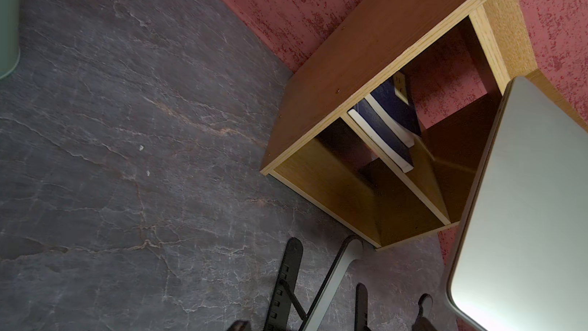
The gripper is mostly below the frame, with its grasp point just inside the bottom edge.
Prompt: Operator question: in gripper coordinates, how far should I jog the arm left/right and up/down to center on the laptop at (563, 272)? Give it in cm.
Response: 15.6 right and 3.1 down

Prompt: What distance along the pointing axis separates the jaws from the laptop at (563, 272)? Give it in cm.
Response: 6.0

